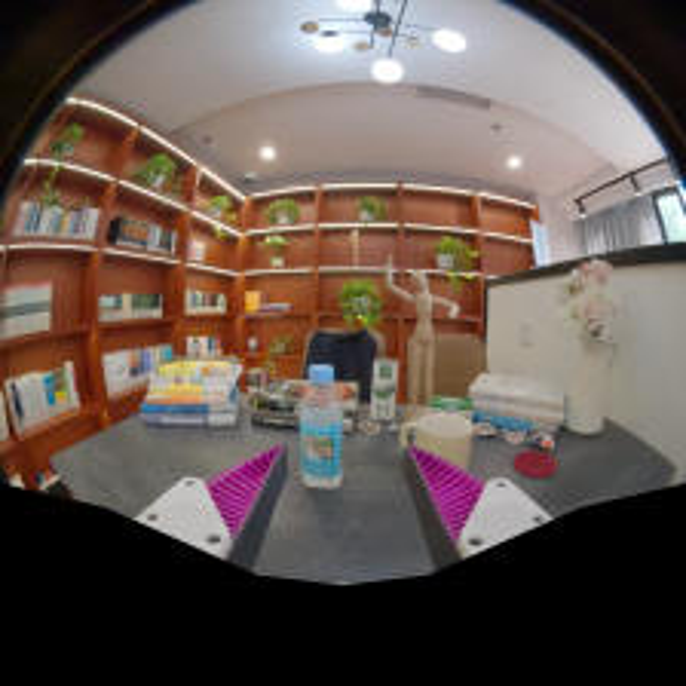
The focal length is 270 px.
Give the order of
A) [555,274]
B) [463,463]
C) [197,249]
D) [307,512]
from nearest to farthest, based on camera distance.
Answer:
1. [307,512]
2. [463,463]
3. [555,274]
4. [197,249]

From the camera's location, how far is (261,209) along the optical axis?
103.42 inches

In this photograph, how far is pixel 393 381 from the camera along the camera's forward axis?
1.840ft

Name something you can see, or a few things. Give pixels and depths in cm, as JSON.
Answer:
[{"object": "bottle", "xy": [323, 430], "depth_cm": 32.4}, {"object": "cup", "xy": [448, 439], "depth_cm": 30.8}]

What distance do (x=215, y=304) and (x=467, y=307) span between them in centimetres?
253.1

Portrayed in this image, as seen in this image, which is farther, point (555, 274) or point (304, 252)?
point (304, 252)

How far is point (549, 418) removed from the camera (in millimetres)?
409

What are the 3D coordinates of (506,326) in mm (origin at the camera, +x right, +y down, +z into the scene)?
(779, -74, 1116)

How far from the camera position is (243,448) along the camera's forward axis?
430 mm

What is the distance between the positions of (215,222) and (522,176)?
301.6 cm

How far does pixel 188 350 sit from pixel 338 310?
1.484m

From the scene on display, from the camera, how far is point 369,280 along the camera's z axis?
2533 mm

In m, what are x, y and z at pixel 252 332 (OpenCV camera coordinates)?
(-1.026, -0.103, 2.865)

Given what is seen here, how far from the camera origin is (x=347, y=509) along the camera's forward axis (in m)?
0.291

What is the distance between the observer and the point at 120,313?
1298mm

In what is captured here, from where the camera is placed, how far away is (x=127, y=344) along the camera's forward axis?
1.472 m

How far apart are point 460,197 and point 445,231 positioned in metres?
0.514

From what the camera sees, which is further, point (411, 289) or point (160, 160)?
point (411, 289)
